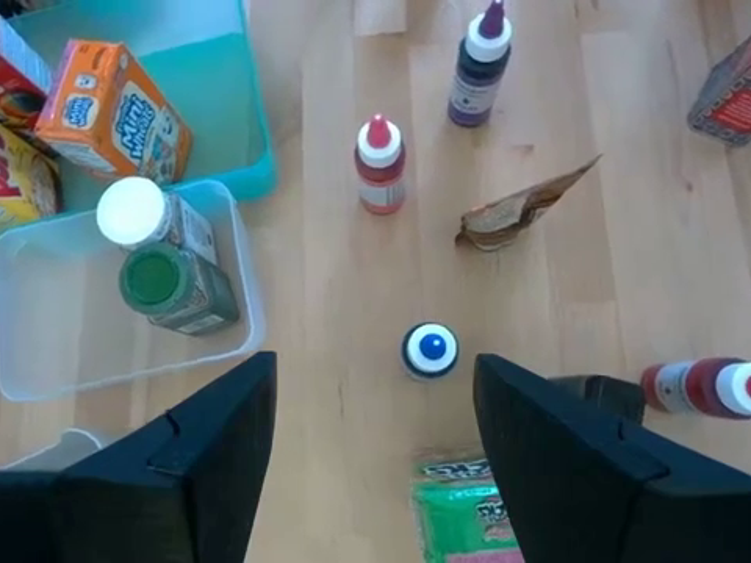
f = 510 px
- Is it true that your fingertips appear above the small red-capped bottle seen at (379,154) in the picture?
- No.
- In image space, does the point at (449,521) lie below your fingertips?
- Yes.
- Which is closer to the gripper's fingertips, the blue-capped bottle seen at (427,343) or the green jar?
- The blue-capped bottle is nearest.
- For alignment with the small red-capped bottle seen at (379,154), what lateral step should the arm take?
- Looks like 22 mm to the right.
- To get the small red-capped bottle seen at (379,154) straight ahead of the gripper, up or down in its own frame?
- Move the gripper up.
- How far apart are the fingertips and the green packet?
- Roughly 175 mm.
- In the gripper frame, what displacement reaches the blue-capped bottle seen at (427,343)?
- Go 46 mm to the right, 72 mm down and 161 mm forward.
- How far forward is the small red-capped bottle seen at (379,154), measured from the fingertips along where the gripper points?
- Roughly 231 mm ahead of the tips.
